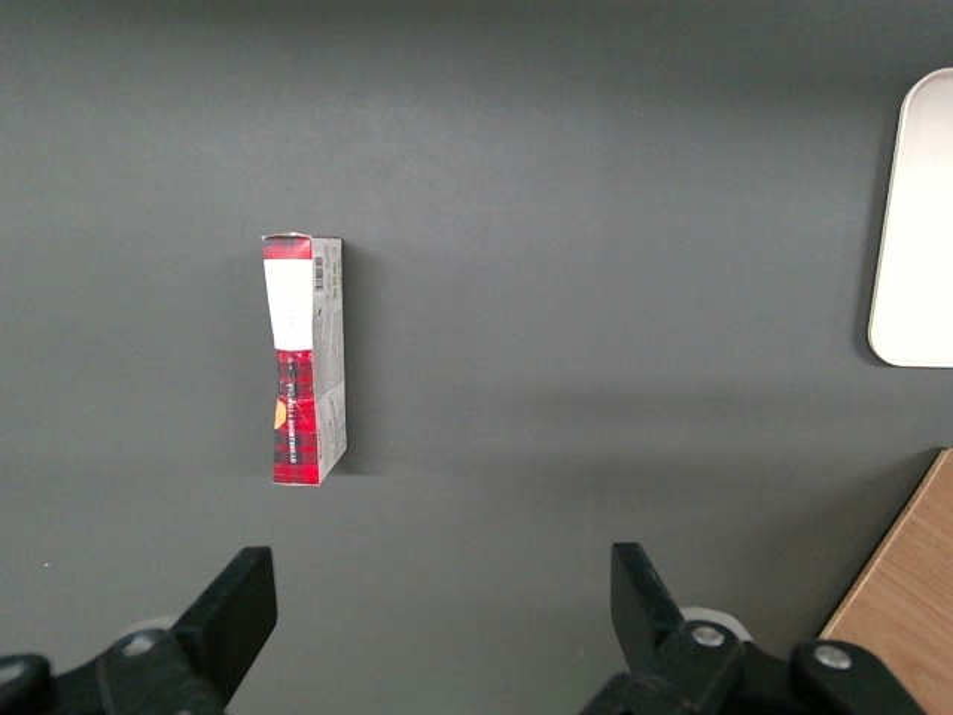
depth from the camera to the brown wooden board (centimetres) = 53.9
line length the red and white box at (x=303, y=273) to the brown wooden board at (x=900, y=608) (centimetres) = 61.6
